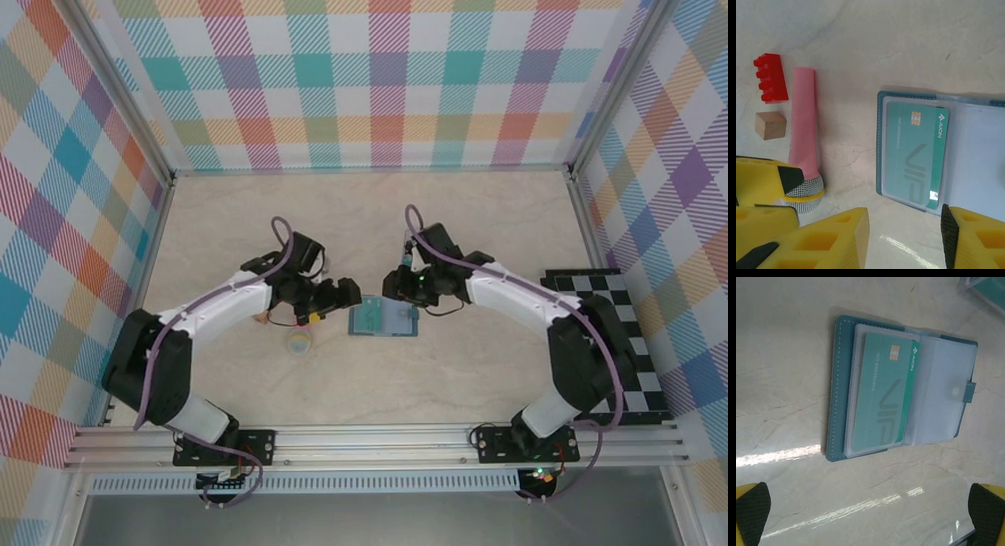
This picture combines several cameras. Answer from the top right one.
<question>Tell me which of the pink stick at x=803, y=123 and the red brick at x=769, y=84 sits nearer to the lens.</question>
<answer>The pink stick.</answer>
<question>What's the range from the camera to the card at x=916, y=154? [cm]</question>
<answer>About 18.3 cm.</answer>
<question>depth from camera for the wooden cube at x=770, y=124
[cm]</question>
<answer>About 30.6 cm.</answer>
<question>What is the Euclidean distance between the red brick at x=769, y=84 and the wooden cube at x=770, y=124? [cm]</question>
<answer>About 5.5 cm.</answer>
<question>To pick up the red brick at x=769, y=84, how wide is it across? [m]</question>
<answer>About 0.034 m.</answer>
